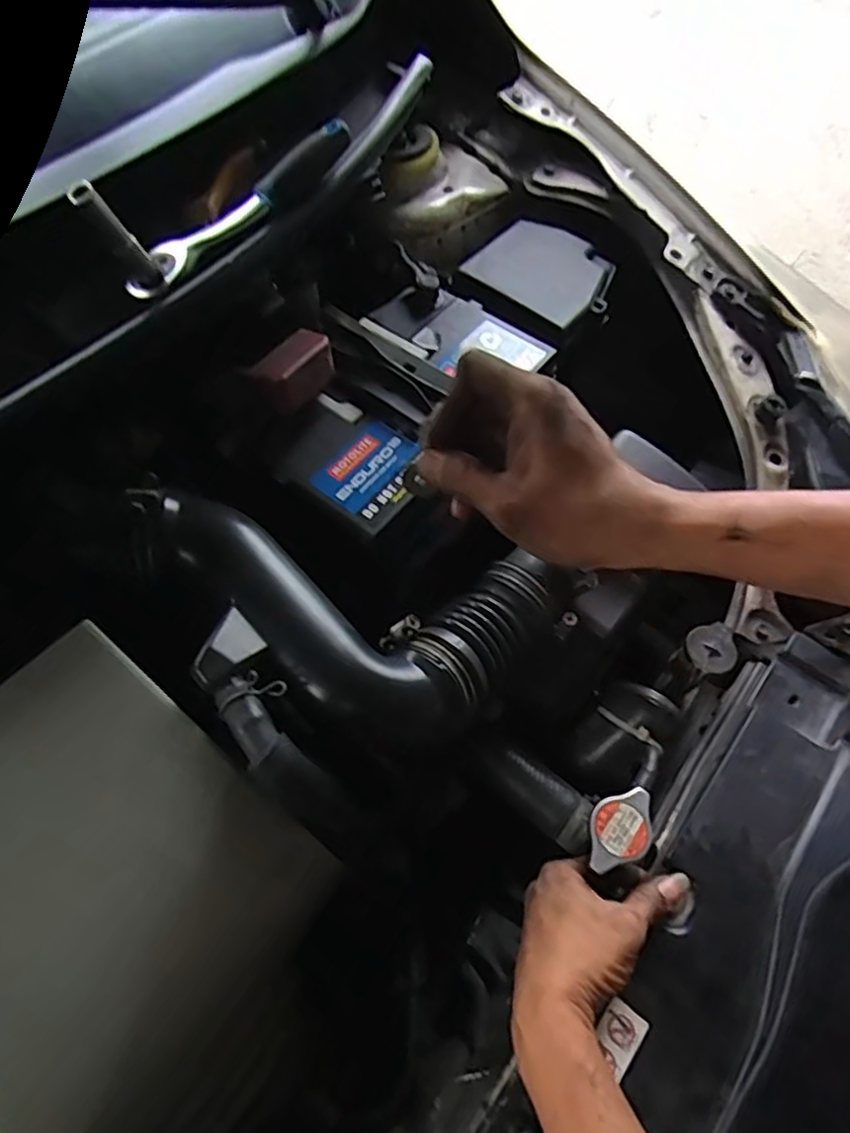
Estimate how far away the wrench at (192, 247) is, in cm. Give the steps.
Opposite edges: (70, 204), (351, 135)
Real span across the line of sight ≈ 19.7 cm
Span in pixels = sqrt((351 - 70)^2 + (204 - 135)^2) = 289 px
Focal length ≈ 640 px
Distance from the camera = focal length * real span / span in pixels = 640 * 19.7 / 289 = 43.6 cm
